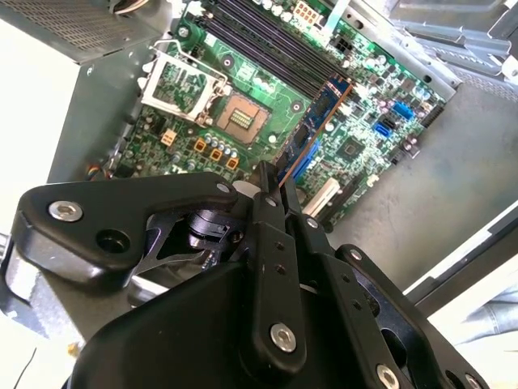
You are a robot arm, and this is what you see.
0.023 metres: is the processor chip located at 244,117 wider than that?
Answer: yes
